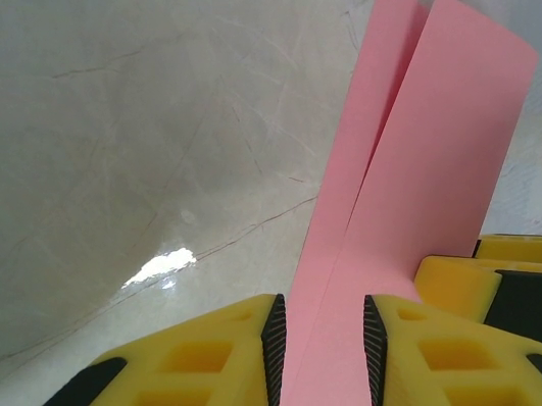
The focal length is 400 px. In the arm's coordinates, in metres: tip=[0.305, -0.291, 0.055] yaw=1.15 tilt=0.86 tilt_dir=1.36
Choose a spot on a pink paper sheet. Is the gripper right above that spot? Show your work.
Pink paper sheet: at (432, 175)
Spot straight below the gripper: (228, 260)
Offset right in the image ≈ 0.095 m
Offset up in the image ≈ 0.004 m
Image right, in the arm's axes = (cos(yaw), sin(yaw)) = (cos(1.15), sin(1.15)) = (0.408, 0.913)
Image up, in the arm's axes = (-sin(yaw), cos(yaw)) = (-0.913, 0.408)
Move = offset right × image right + offset up × image up = 0.095 × (0.408, 0.913) + 0.004 × (-0.913, 0.408) = (0.035, 0.088) m
Goal = tip + move = (0.305, -0.291) + (0.035, 0.088) = (0.340, -0.203) m
Length of the move = √(0.035² + 0.088²) = 0.095 m
Lined up (within 0.02 m)? 0.095 ≥ 0.02, so no
